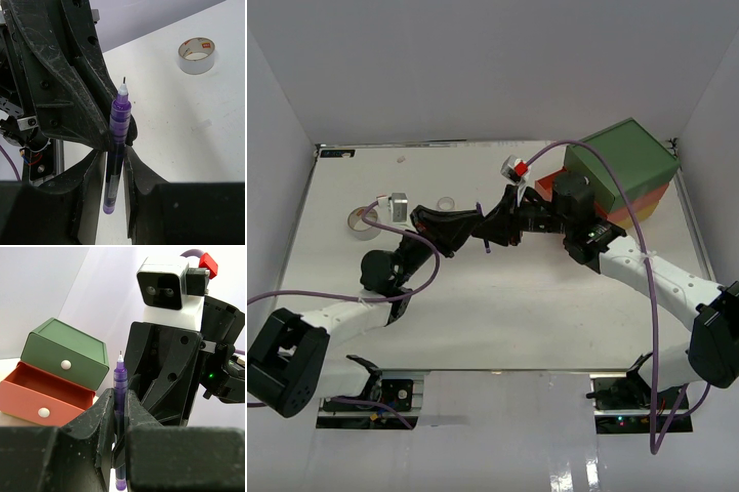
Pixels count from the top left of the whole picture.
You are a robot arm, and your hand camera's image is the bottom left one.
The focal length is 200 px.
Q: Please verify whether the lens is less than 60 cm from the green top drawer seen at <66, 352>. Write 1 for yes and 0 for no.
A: 1
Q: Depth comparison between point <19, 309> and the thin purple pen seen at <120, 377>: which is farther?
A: Point <19, 309>
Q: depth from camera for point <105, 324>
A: Approximately 82.4 cm
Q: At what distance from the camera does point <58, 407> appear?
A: Approximately 40.0 cm
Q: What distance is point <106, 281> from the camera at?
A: Approximately 79.9 cm
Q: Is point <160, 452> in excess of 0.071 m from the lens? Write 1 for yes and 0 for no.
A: 0
